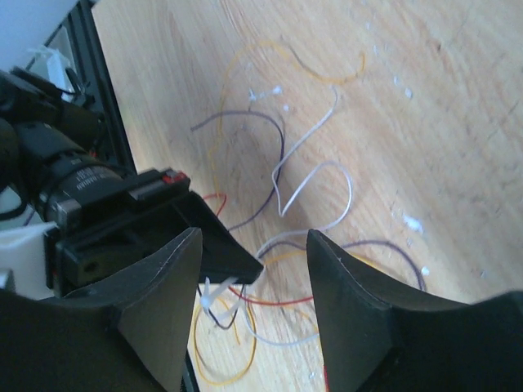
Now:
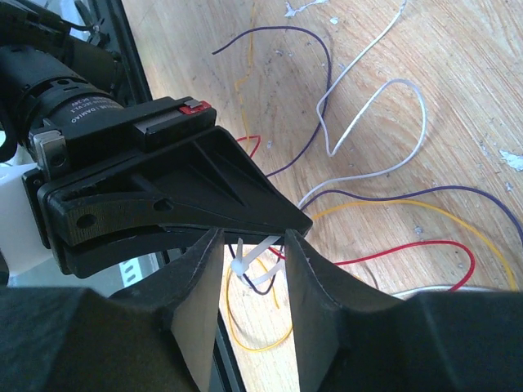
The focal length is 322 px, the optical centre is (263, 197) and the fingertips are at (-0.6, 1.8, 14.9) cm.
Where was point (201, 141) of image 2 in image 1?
[178, 203]
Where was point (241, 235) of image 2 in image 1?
[207, 276]
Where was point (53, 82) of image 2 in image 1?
[61, 154]
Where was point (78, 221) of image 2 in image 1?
[85, 267]
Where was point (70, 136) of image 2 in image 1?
[82, 203]
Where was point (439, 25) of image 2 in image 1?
[360, 120]
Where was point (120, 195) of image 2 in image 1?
[118, 249]
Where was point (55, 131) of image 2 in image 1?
[73, 199]
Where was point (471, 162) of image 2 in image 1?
[384, 223]
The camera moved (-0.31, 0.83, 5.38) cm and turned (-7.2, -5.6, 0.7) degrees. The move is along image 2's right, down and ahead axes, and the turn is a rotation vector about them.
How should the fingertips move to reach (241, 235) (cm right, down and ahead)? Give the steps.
In image 1: (207, 276)
Lens distortion: small
Corrected for the turn = (207, 276) rotated by (7.2, 5.6, -0.7) degrees = (241, 234)
Parallax in y = 234 - 235 = -1 px, too small to triangulate
Depth ≈ 17.0 cm
Right of the camera = (x - centre x) · depth / focal length = (241 - 263) · 17.0 / 322 = -1.2 cm
Down from the camera = (y - centre y) · depth / focal length = (235 - 197) · 17.0 / 322 = 2.0 cm
From the fingertips = (right, down, depth) - fingertips = (-1.2, 2.0, 17.0) - (-0.6, 1.8, 14.9) = (-0.6, 0.2, 2.1) cm
Between the fingers? maybe
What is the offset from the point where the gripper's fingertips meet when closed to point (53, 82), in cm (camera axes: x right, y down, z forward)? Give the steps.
In image 1: (61, 154)
Lens distortion: small
Corrected for the turn = (61, 154) rotated by (7.2, 5.6, -0.7) degrees = (98, 118)
Parallax in x = 98 - 53 = 45 px
Pixels from centre = 98 - 263 = -165 px
Depth = (focal length · move right - pixels from centre · move ahead) / parallax = (322 · (-0.31) - (-165) · 5.38) / 45 = (-99.82 - (-887.7)) / 45 = 787.88 / 45 = 17.5 cm
Right of the camera ≈ -11.6 cm
Down from the camera ≈ -6.4 cm
From the fingertips = (right, down, depth) - fingertips = (-11.6, -6.4, 17.5) - (-0.6, 1.8, 14.9) = (-11.0, -8.2, 2.6) cm
Between the fingers? no
